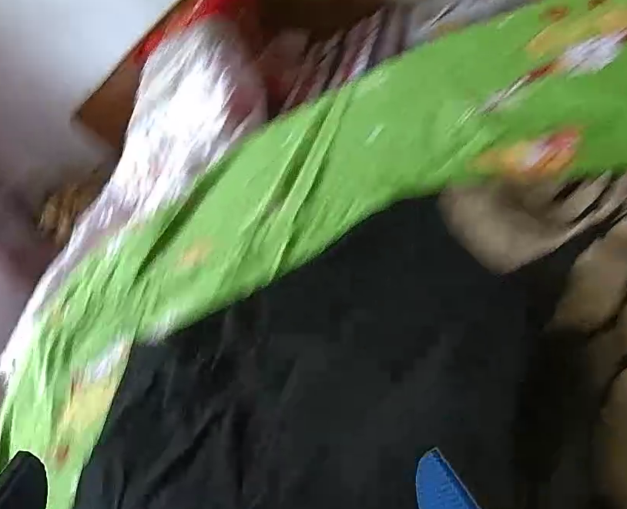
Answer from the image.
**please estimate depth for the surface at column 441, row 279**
Close to 208 mm.

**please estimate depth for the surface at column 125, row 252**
Close to 595 mm.

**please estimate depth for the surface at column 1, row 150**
Close to 2193 mm.

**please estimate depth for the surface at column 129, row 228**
Close to 658 mm.

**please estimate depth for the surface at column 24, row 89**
Close to 1956 mm.

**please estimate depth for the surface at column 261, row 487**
Close to 194 mm.

